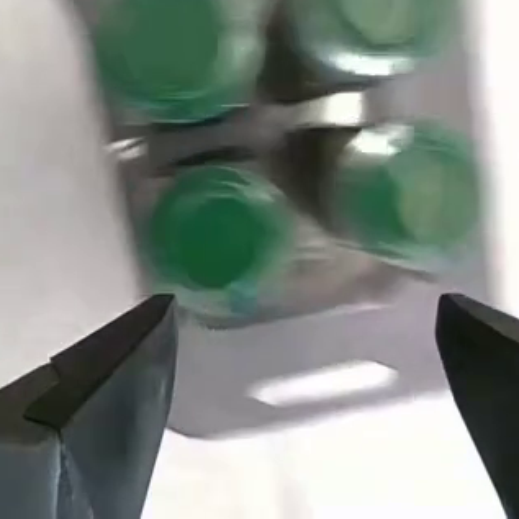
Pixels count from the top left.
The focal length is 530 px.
Planning a pinch grasp on the green lid at column 408, row 180: how wide is it? A rough figure will do.
Around 4 cm.
how far is the green-lidded spice jar at column 179, row 45 from the green lid at column 408, row 180 in real life
A rough figure will do.
Around 8 cm.
Estimate how far from the lens the green lid at column 408, row 180 is. A rough figure will do.
Around 16 cm.
